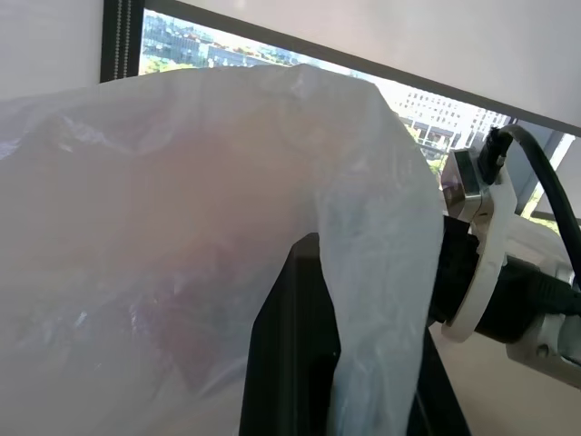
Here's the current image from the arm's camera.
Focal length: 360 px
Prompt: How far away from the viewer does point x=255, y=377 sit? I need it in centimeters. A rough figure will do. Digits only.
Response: 6

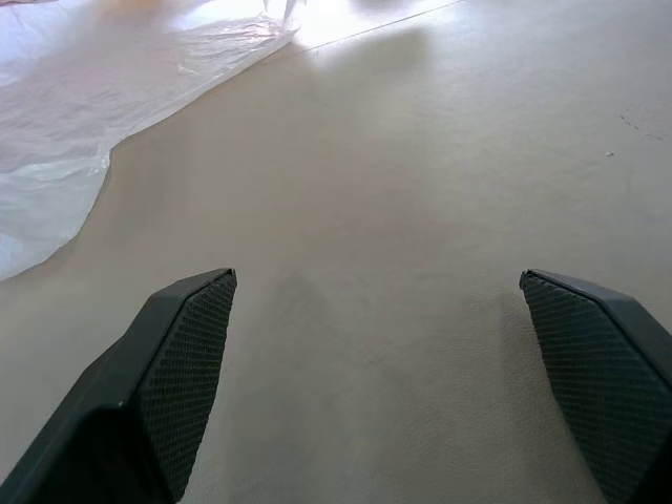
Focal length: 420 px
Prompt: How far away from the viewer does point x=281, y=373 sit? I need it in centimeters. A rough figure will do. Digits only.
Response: 11

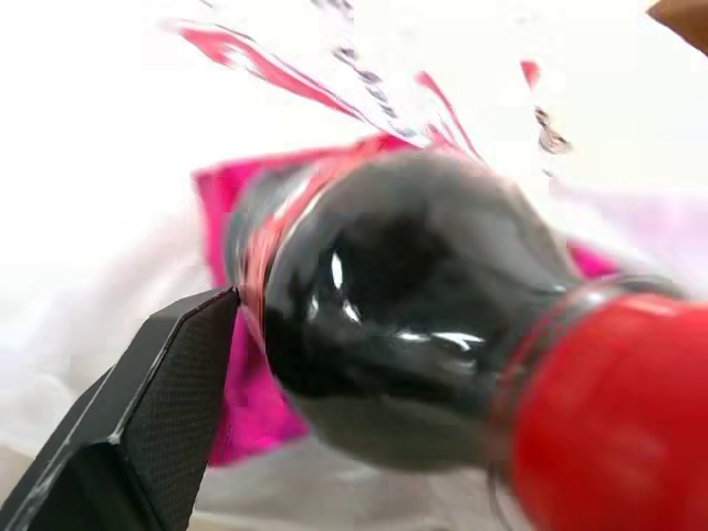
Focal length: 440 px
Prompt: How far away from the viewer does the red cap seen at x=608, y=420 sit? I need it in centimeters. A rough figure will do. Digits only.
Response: 5

